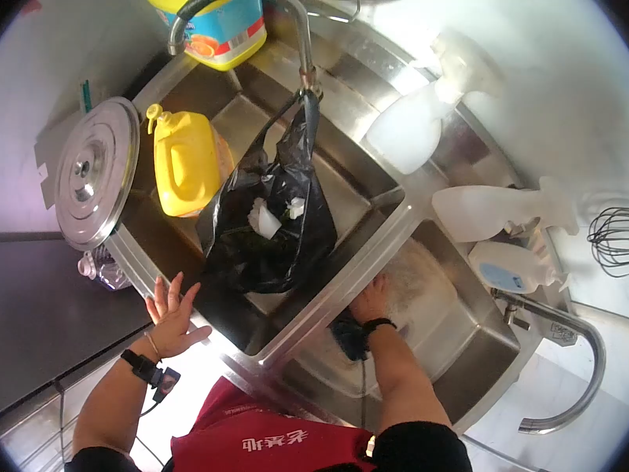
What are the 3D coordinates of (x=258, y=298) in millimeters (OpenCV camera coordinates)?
(-150, 167, 619)

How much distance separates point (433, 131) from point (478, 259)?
0.257m

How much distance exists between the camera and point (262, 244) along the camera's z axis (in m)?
0.582

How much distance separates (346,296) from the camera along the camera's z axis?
39.0cm

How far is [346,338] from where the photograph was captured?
23.09 inches

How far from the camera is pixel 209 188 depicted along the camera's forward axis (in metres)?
0.396

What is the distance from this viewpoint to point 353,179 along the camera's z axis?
1.925 ft

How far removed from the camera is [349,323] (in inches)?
22.48

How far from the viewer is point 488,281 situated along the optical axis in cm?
36.2

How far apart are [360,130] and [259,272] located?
1.175ft

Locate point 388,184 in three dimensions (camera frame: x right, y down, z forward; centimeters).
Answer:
(18.3, -12.8, 57.6)

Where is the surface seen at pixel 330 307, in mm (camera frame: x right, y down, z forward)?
(27, 118, 389)

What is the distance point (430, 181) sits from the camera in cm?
39.1

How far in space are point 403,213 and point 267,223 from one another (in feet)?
0.984

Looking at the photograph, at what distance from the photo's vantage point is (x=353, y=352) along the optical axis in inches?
23.04

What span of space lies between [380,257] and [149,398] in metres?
0.456
